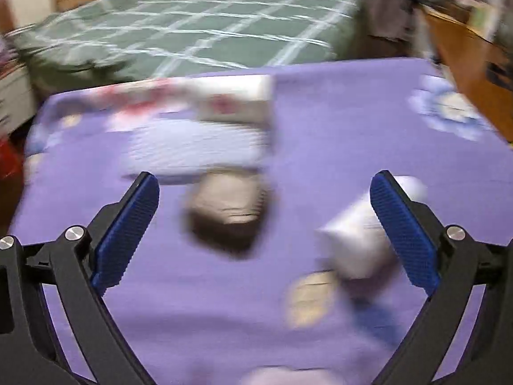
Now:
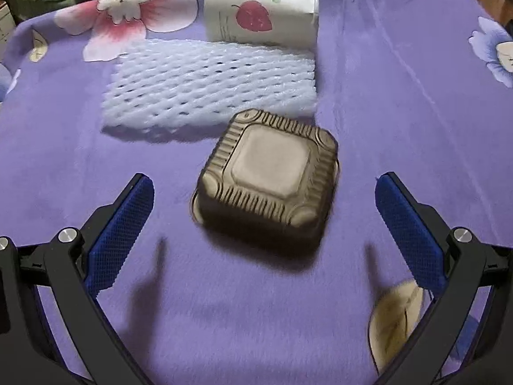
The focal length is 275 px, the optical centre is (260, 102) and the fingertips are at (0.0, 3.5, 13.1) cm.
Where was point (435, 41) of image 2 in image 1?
[374, 107]
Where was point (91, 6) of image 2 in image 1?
[112, 92]
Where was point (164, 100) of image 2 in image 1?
[166, 159]
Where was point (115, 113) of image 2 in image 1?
[131, 166]
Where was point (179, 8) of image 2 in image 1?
[177, 94]
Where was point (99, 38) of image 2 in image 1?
[118, 114]
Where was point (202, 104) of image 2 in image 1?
[190, 161]
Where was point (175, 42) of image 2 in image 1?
[173, 121]
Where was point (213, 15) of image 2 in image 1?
[200, 102]
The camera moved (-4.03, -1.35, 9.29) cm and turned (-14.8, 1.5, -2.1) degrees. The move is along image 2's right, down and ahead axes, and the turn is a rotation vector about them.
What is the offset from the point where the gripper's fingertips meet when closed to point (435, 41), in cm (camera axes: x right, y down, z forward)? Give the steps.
Same point in image 1: (374, 107)
Lens distortion: too large to triangulate
Depth by eye ≈ 24.4 cm
Right of the camera ≈ 18.6 cm
Down from the camera ≈ -6.5 cm
Offset = (right, down, depth) - fingertips = (18.6, -6.5, 24.4) - (0.0, 3.5, 13.1) = (18.6, -10.0, 11.3) cm
Between the fingers? no
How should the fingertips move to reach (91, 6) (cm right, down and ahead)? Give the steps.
Same point in image 1: (112, 92)
Lens distortion: too large to triangulate
Depth by eye ≈ 23.7 cm
Right of the camera ≈ -17.9 cm
Down from the camera ≈ -10.1 cm
Offset = (right, down, depth) - fingertips = (-17.9, -10.1, 23.7) - (0.0, 3.5, 13.1) = (-17.9, -13.6, 10.6) cm
Between the fingers? no
